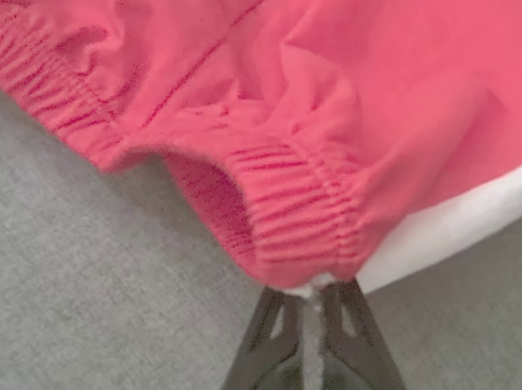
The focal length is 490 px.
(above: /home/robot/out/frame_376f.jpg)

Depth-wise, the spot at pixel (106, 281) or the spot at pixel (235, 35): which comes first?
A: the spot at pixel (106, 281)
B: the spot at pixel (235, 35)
A
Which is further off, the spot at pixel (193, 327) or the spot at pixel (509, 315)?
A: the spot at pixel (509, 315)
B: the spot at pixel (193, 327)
A
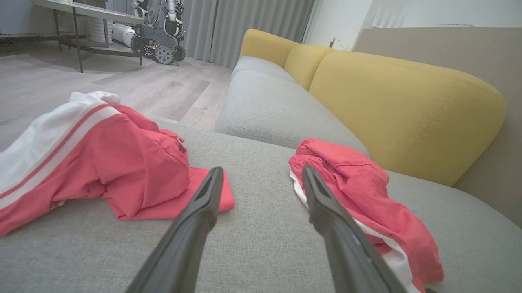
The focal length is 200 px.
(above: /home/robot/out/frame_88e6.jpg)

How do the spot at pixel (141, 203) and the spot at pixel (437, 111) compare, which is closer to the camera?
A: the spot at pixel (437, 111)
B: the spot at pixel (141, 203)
B
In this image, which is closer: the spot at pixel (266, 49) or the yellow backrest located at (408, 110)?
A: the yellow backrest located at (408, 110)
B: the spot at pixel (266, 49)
A
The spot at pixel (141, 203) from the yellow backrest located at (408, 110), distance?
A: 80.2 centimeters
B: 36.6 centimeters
A
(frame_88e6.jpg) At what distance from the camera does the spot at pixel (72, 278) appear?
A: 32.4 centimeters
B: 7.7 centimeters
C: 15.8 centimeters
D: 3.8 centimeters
C
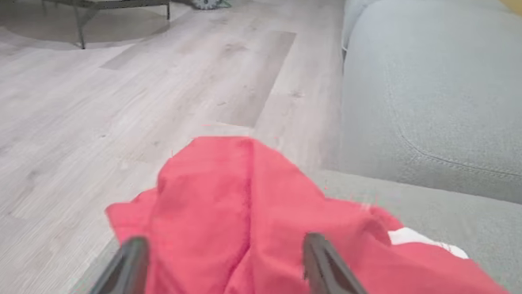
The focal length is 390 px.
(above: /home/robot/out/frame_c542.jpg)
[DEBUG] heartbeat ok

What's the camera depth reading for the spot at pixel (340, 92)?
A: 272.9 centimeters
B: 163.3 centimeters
B
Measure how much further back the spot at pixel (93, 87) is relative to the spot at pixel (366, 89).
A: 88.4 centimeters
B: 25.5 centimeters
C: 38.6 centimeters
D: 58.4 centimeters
D
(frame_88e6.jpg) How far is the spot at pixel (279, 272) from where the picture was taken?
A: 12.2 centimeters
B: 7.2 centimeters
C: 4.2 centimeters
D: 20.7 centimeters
D
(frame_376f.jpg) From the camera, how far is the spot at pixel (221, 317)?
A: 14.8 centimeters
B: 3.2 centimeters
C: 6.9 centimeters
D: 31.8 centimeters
A
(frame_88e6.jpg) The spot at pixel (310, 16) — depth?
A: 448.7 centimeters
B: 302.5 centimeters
B
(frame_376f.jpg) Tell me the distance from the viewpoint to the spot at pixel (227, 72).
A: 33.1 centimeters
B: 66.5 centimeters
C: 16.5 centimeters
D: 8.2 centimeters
C
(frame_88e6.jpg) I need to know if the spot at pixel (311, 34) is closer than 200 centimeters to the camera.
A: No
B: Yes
A
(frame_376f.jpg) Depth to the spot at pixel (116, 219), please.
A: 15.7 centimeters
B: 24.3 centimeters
A
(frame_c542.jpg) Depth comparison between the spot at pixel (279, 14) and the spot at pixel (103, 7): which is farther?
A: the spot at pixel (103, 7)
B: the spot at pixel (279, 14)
B
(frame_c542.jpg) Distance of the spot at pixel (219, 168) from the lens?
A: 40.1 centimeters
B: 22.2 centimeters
B
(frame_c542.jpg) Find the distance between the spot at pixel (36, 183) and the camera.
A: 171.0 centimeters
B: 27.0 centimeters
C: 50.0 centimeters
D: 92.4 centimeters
D
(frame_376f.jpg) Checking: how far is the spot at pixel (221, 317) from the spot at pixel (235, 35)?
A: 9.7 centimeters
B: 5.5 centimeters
A
